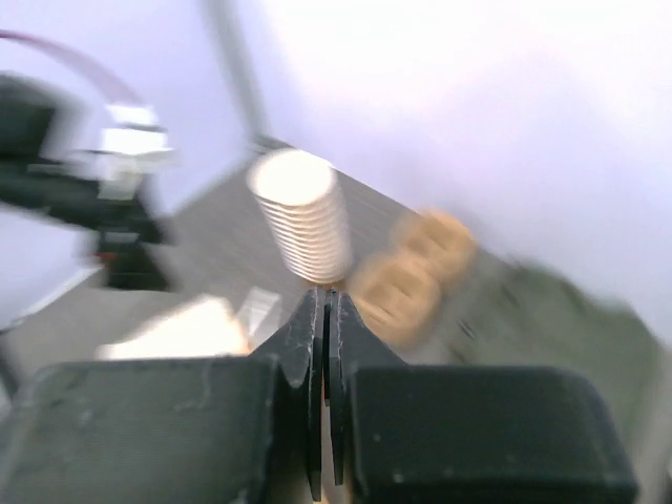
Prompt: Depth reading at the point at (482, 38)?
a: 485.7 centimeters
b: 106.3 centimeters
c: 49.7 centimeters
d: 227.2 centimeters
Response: c

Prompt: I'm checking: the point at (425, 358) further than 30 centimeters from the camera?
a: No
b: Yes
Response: b

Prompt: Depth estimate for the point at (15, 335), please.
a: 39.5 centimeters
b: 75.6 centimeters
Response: b

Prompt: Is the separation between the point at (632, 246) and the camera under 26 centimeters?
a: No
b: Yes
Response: a

